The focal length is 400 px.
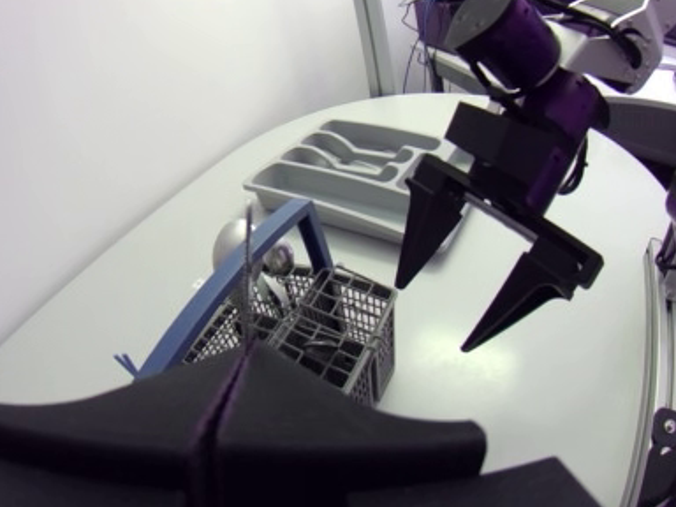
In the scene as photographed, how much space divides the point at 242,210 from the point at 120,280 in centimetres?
25.3

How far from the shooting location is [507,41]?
0.20 m

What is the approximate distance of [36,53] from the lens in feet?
1.52

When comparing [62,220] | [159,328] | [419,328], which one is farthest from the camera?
[62,220]

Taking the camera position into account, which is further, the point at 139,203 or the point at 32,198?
the point at 139,203

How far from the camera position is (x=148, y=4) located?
624mm

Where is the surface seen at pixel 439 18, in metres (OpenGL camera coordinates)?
(0.403, 0.836, -1.240)

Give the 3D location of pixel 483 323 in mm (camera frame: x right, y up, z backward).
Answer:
(94, -44, -241)

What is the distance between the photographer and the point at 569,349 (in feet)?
1.30

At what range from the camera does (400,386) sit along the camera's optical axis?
1.329ft

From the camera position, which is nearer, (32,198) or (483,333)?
(483,333)

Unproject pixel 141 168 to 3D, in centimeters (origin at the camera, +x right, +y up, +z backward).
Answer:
(-39.4, 17.6, -72.6)

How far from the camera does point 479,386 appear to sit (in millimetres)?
389

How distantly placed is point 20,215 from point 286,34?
84.4 cm

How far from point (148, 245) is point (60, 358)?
26.8 cm

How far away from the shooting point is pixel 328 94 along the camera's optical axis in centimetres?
124.6

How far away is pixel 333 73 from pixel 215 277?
3.886 ft

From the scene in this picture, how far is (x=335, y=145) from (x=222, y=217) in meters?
0.27

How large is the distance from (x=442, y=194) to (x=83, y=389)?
1.624 feet

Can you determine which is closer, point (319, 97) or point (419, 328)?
point (419, 328)

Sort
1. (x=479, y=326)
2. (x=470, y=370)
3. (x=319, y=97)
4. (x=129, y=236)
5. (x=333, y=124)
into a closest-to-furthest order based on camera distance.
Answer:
(x=479, y=326)
(x=470, y=370)
(x=129, y=236)
(x=333, y=124)
(x=319, y=97)

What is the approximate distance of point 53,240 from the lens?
1.934 feet

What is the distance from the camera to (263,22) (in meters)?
0.92
